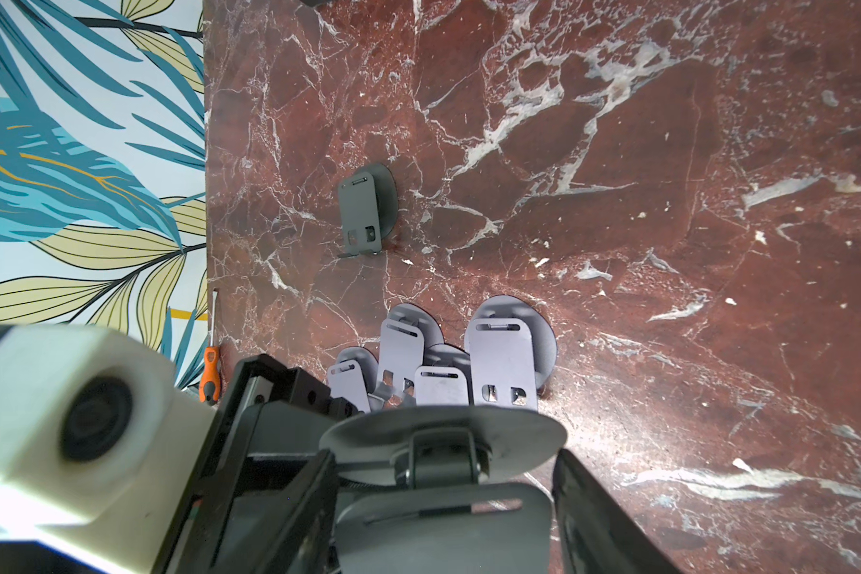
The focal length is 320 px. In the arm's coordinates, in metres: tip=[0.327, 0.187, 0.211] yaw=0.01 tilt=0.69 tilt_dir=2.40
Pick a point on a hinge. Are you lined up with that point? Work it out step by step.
Hinge: at (440, 459)
Going straight down, the gripper lands at: (443, 466)
Error right in the picture: about 0.002 m
Error up in the picture: about 0.006 m
Picture right, in the arm's axes = (cos(yaw), sin(yaw)) = (cos(0.01), sin(0.01)) = (1.000, 0.010)
Picture up, in the arm's axes = (-sin(yaw), cos(yaw)) = (-0.010, 1.000)
Move = error right * picture right + error up * picture up = 0.002 * (1.000, 0.010) + 0.006 * (-0.010, 1.000) = (0.002, 0.006) m
Goal = tip + move = (0.327, 0.187) + (0.002, 0.006) = (0.329, 0.193) m
Distance to move = sqrt(0.002^2 + 0.006^2) = 0.006 m
Lined up (within 0.02 m)? 0.006 < 0.02, so yes
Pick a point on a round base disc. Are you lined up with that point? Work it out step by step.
Round base disc: at (512, 431)
Going straight down, the gripper lands at: (443, 466)
Error right in the picture: about 0.016 m
Error up in the picture: about 0.009 m
Picture right, in the arm's axes = (cos(yaw), sin(yaw)) = (cos(0.01), sin(0.01)) = (1.000, 0.010)
Picture up, in the arm's axes = (-sin(yaw), cos(yaw)) = (-0.010, 1.000)
Move = error right * picture right + error up * picture up = 0.016 * (1.000, 0.010) + 0.009 * (-0.010, 1.000) = (0.016, 0.009) m
Goal = tip + move = (0.327, 0.187) + (0.016, 0.009) = (0.343, 0.196) m
Distance to move = sqrt(0.016^2 + 0.009^2) = 0.018 m
Lined up (within 0.02 m)? 0.018 < 0.02, so yes
